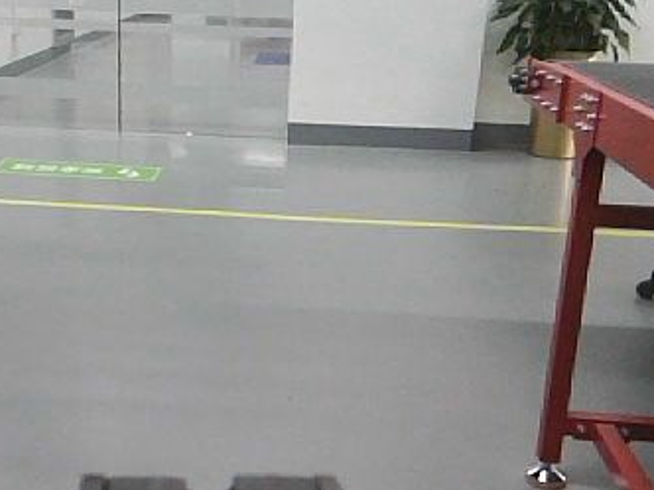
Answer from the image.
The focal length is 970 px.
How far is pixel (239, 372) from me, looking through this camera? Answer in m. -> approximately 2.31 m
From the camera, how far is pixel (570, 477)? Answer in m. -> approximately 1.98 m
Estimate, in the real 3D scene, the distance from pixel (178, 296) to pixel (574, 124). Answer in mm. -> approximately 1337 mm
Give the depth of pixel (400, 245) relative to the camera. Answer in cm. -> approximately 342 cm
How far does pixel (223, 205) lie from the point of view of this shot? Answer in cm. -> approximately 377 cm
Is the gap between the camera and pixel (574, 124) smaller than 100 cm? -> nope
